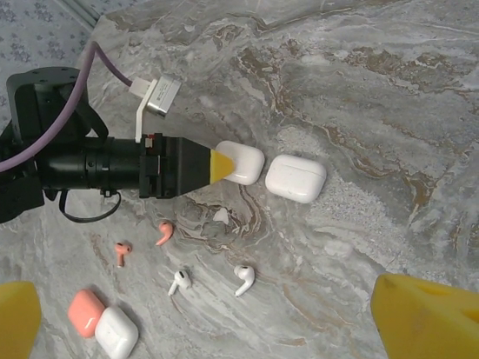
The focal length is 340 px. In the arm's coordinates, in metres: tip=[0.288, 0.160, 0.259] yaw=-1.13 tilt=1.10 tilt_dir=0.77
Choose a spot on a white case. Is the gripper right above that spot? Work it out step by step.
White case: pixel (116, 333)
Spot straight below the gripper: (371, 345)
Error right in the picture ≈ -0.262 m
Error up in the picture ≈ 0.025 m
Picture right, in the arm's axes = (cos(yaw), sin(yaw)) = (cos(-1.13), sin(-1.13)) = (0.427, -0.904)
Picture up, in the arm's axes = (-sin(yaw), cos(yaw)) = (0.904, 0.427)
Move = error right × picture right + error up × picture up = -0.262 × (0.427, -0.904) + 0.025 × (0.904, 0.427) = (-0.089, 0.248) m
Goal = tip + move = (0.288, 0.160) + (-0.089, 0.248) = (0.199, 0.408) m
Distance to move = √((-0.089)² + 0.248²) = 0.263 m
Lined up (within 0.02 m)? 0.263 ≥ 0.02, so no
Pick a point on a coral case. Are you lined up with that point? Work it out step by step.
Coral case: pixel (85, 311)
Spot straight below the gripper: (371, 345)
Error right in the picture ≈ -0.321 m
Error up in the picture ≈ 0.054 m
Picture right, in the arm's axes = (cos(yaw), sin(yaw)) = (cos(-1.13), sin(-1.13)) = (0.427, -0.904)
Picture up, in the arm's axes = (-sin(yaw), cos(yaw)) = (0.904, 0.427)
Move = error right × picture right + error up × picture up = -0.321 × (0.427, -0.904) + 0.054 × (0.904, 0.427) = (-0.088, 0.313) m
Goal = tip + move = (0.288, 0.160) + (-0.088, 0.313) = (0.200, 0.473) m
Distance to move = √((-0.088)² + 0.313²) = 0.325 m
Lined up (within 0.02 m)? 0.325 ≥ 0.02, so no
